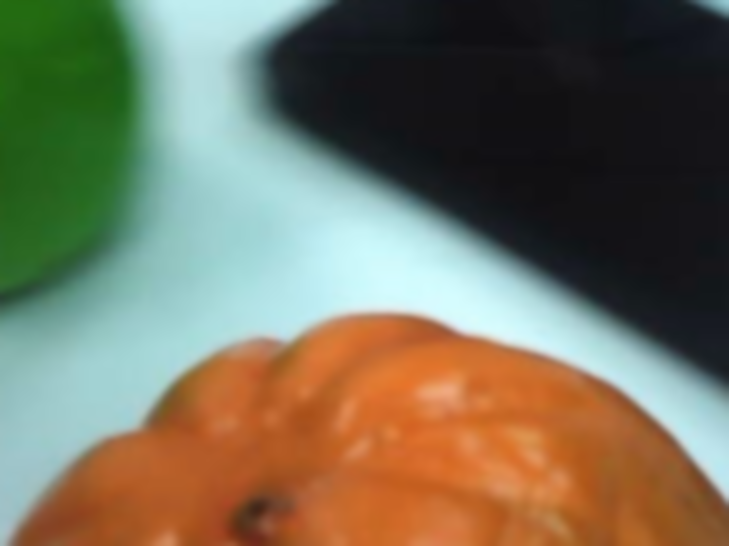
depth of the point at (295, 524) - 7.8 cm.
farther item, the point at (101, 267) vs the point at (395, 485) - The point at (101, 267).
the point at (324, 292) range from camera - 19.3 cm.
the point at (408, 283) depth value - 19.2 cm.
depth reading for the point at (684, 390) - 16.9 cm.
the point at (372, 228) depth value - 20.2 cm.
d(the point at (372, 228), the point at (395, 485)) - 12.5 cm.
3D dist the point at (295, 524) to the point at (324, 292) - 11.6 cm.
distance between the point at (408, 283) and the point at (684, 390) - 5.4 cm.
